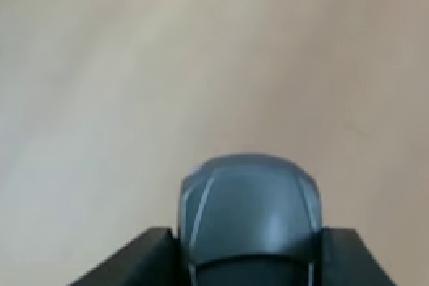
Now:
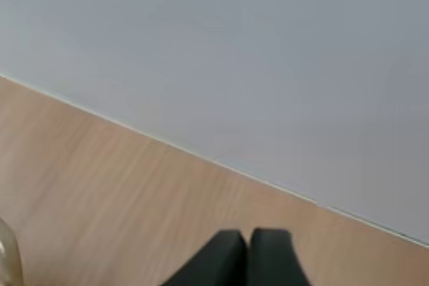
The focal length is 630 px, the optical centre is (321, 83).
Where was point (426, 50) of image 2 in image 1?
out of view
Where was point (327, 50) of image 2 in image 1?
out of view
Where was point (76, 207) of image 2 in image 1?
out of view
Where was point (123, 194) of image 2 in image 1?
out of view
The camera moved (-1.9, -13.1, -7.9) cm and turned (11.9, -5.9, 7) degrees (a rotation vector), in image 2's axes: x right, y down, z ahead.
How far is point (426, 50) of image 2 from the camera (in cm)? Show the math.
Same point in image 1: out of view, so can't triangulate
Depth: about 21.2 cm
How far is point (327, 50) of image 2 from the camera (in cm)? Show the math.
Same point in image 1: out of view, so can't triangulate
Depth: about 24.2 cm
